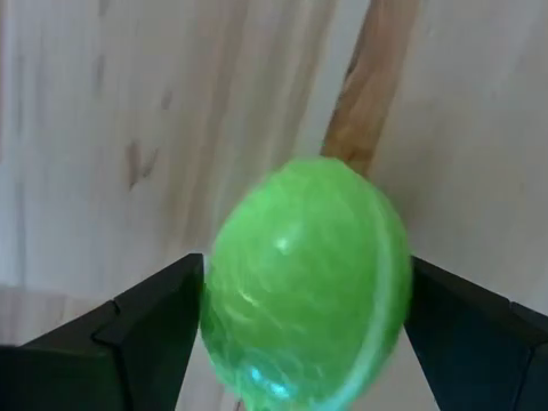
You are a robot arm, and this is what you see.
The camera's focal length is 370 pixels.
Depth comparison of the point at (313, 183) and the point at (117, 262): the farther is the point at (117, 262).
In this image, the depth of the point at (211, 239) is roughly 11.6 cm.
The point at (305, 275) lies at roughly 7.8 cm from the camera.
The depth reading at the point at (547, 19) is 9.8 cm.
